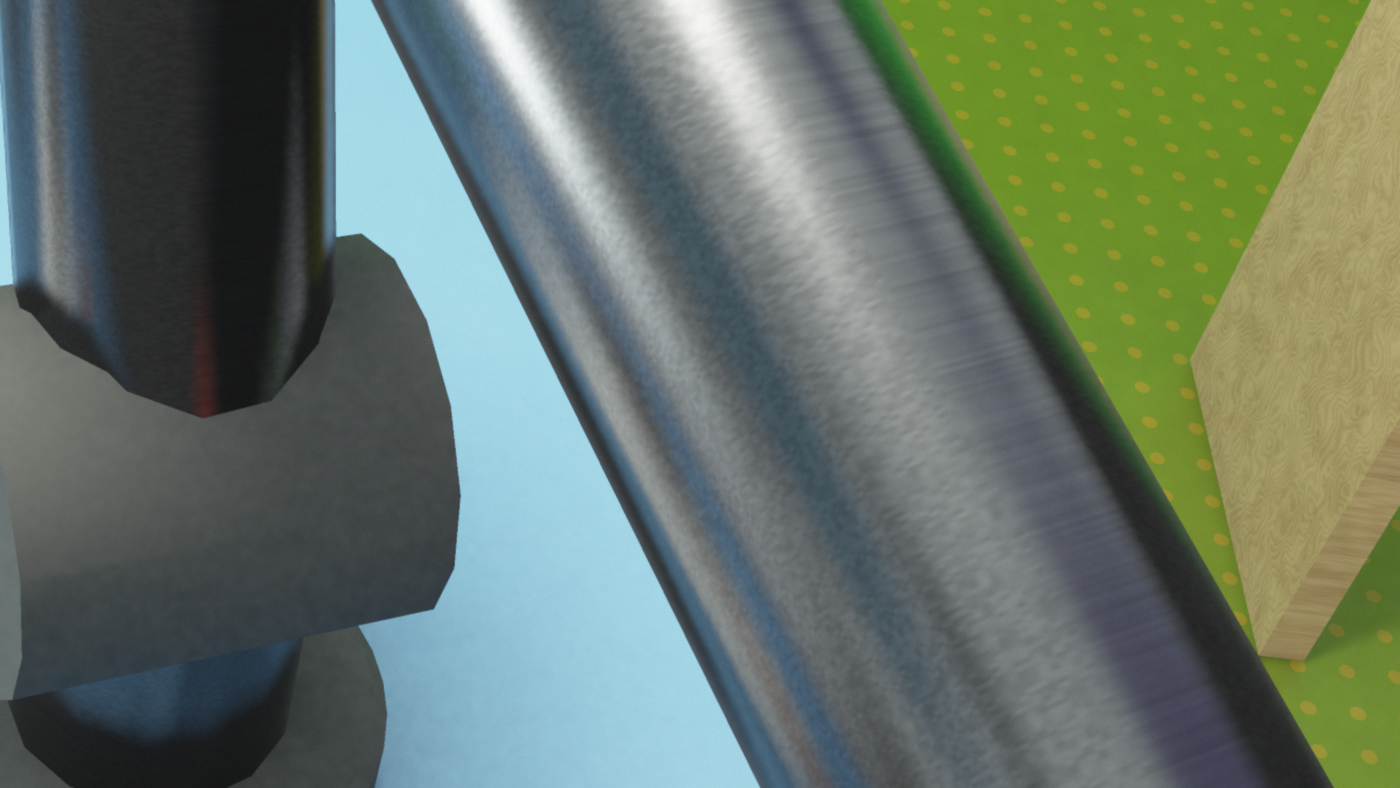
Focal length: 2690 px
Assess if the spot at pixel <1074, 554> is at a larger distance from the camera than the spot at pixel <149, 265>. Return JSON.
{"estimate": false}
For this image, is the spot at pixel <1041, 494> less than 90 centimetres away from the camera? Return JSON.
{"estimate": true}
Of the spot at pixel <1267, 657> and the spot at pixel <374, 536>, which one is farther from the camera? Return JSON.
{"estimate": "spot at pixel <1267, 657>"}
I want to know how far the spot at pixel <262, 501> is from the camera. [centimeters] A rough figure will do. Return JSON.
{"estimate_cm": 65}
